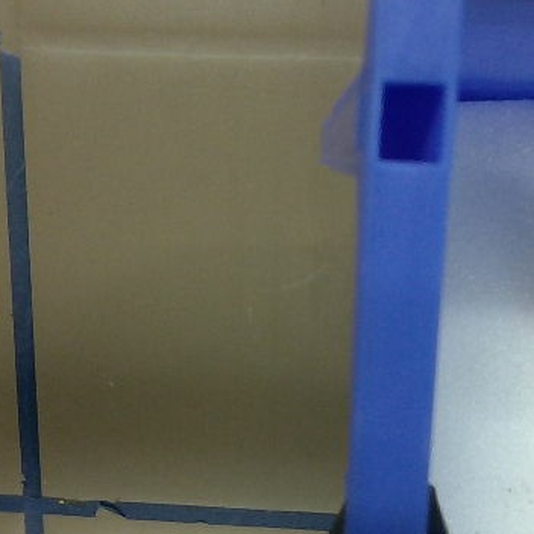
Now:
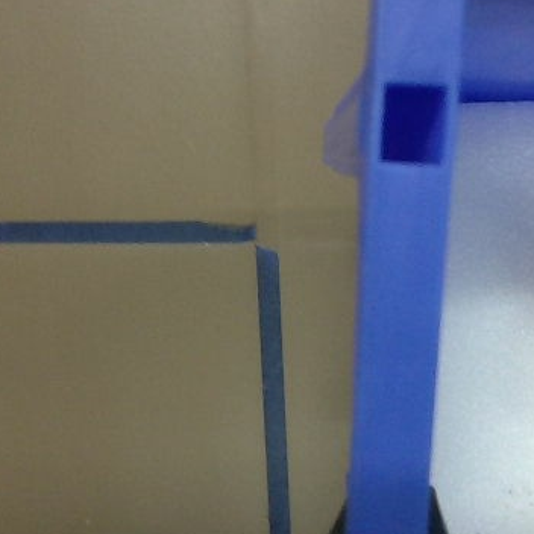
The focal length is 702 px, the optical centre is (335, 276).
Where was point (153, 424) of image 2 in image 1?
out of view
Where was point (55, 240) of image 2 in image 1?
out of view
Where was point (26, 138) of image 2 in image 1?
out of view
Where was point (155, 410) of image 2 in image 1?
out of view
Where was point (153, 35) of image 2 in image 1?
out of view
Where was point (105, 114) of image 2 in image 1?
out of view
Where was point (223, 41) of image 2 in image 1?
out of view
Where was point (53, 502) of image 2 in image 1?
out of view
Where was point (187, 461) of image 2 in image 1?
out of view
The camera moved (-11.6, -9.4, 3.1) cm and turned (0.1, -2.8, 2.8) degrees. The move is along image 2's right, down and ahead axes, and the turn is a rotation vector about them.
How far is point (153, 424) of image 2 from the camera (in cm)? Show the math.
In image 1: out of view, so can't triangulate
Estimated depth ≈ 32.8 cm
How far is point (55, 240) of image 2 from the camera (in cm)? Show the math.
In image 1: out of view, so can't triangulate
Estimated depth ≈ 31.8 cm
